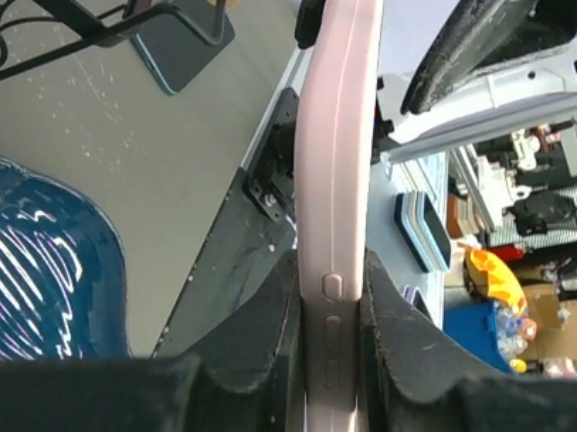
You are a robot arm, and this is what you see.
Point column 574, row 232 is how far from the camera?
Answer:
Around 170 inches.
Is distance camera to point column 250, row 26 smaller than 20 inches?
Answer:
no
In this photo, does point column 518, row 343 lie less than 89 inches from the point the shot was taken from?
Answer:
no
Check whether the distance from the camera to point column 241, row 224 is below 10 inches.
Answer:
no
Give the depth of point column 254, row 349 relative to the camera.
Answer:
It's about 3 inches away.
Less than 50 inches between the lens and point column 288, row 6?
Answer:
yes
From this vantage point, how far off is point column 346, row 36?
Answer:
4 inches or so.
